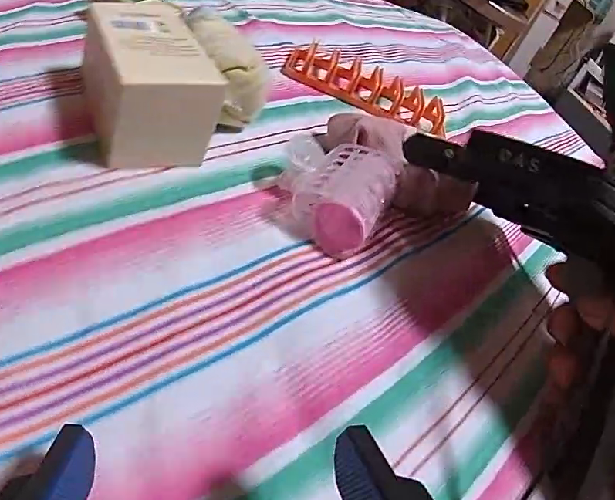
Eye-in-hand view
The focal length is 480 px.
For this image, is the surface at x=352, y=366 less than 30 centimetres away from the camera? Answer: yes
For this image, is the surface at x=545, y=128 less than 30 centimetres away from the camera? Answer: no
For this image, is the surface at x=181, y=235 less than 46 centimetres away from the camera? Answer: yes
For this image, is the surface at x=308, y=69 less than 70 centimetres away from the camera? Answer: yes
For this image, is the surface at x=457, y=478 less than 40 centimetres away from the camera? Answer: yes
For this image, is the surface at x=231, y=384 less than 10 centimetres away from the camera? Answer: no
